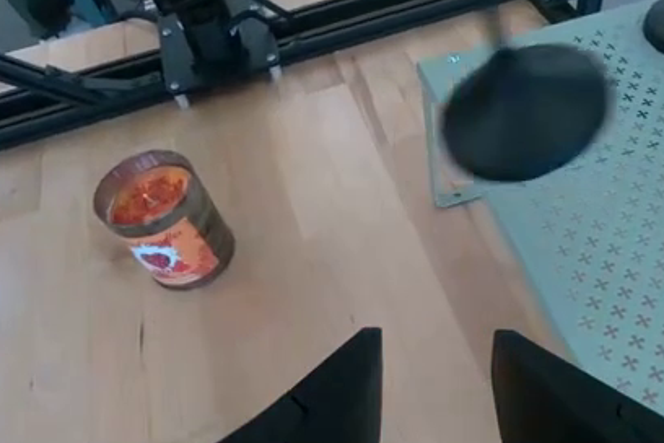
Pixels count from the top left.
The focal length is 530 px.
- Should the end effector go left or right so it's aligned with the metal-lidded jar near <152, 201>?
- Left.
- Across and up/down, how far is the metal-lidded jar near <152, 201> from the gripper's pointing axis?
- 18.7 cm to the left, 3.7 cm down.
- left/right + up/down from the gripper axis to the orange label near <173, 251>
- 17.7 cm to the left, 7.6 cm down.
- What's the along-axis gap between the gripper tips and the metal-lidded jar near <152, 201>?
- 28.0 cm.
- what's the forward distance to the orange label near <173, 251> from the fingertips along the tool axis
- 28.0 cm.
